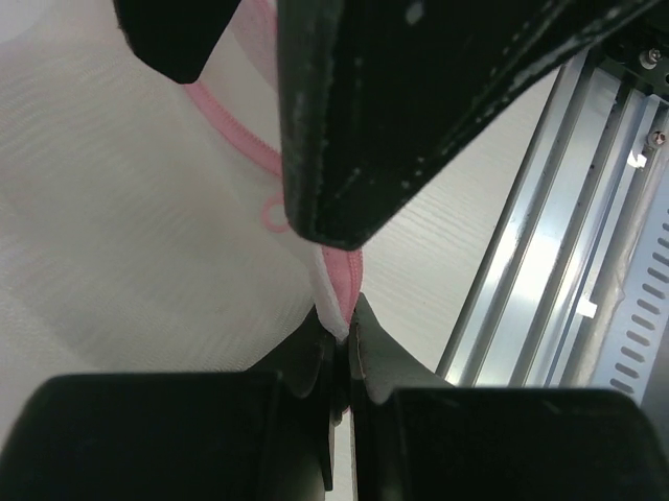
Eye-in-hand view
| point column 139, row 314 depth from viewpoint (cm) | 21.9 |
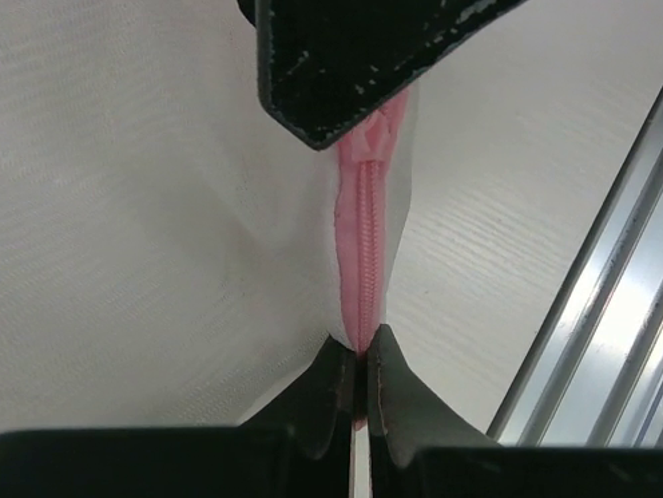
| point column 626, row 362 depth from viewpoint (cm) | 23.9 |
